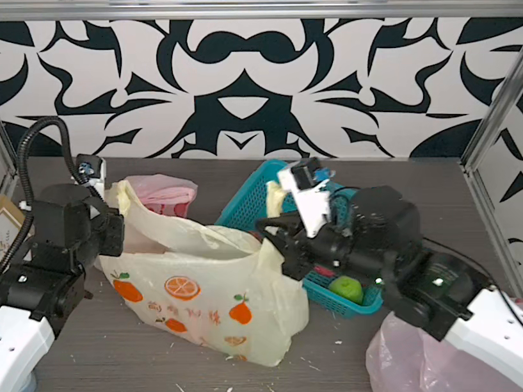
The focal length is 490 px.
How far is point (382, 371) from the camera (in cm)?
77.2
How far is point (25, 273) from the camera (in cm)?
54.1
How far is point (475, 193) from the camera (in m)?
1.235
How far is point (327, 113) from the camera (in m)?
1.171
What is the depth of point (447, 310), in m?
0.486
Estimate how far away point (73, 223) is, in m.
0.561
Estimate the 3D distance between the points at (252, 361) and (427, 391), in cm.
29.0
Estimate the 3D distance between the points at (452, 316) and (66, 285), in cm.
40.4
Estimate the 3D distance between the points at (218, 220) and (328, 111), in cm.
41.9
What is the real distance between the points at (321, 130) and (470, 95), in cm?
34.8
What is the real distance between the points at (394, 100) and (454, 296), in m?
0.760
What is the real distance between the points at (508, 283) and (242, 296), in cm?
64.1
